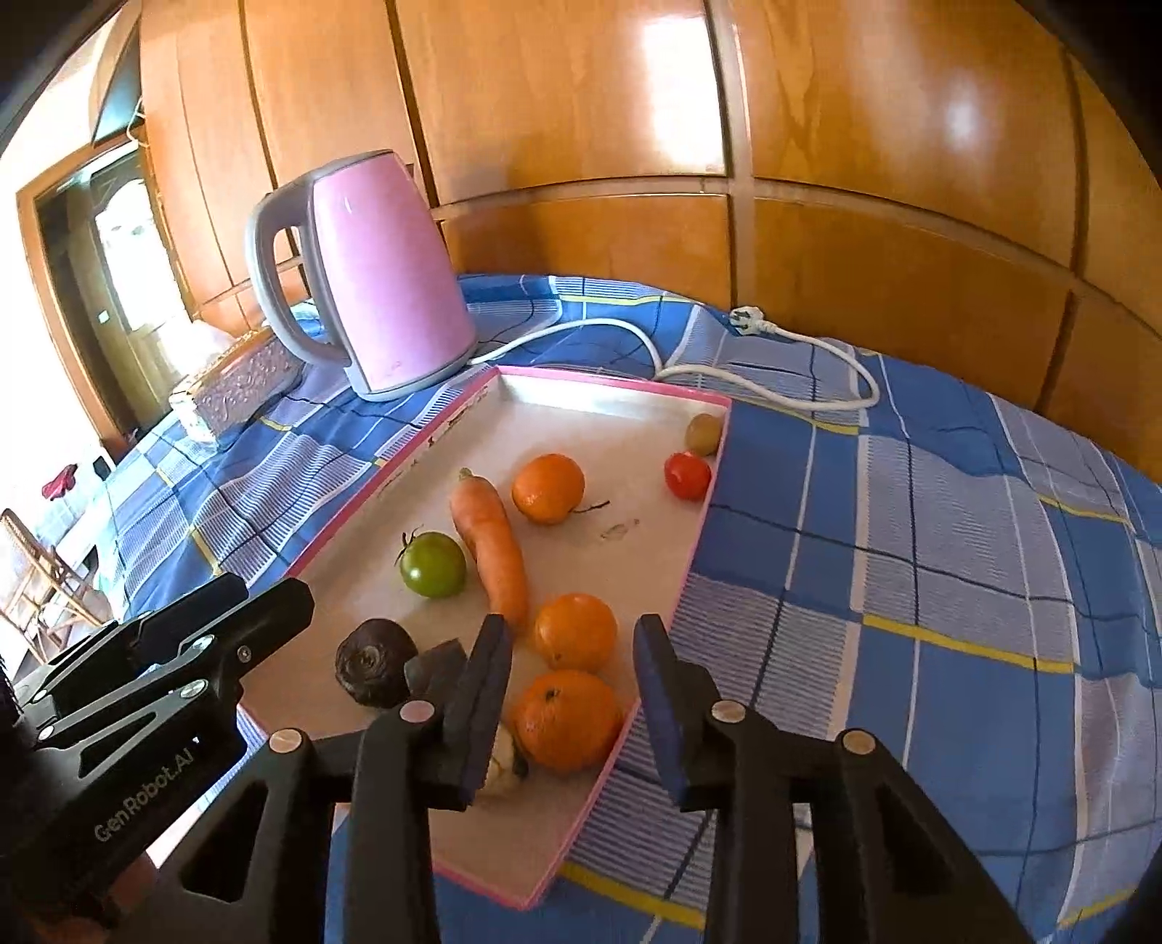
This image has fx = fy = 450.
Should the camera swing right or left to carry the blue checked cloth at x=934, y=568 away from the centre of the view?

Left

Pushing the red tomato at x=688, y=473 over toward the dark round fruit at x=369, y=660: right or left, camera view?

Left

For an observer opposite the camera and looking at it, does the orange at x=566, y=719 appear to the right of the dark round fruit at x=369, y=660?

No

Measuring how far the green tomato at x=433, y=568 is from the red tomato at x=688, y=473, with the tape's end hooked on the red tomato at x=688, y=473, which way does the tape run across the photo: left or right?

Left

Would an on-camera flash light the orange at x=566, y=719 more strongly than the red tomato at x=688, y=473?

Yes

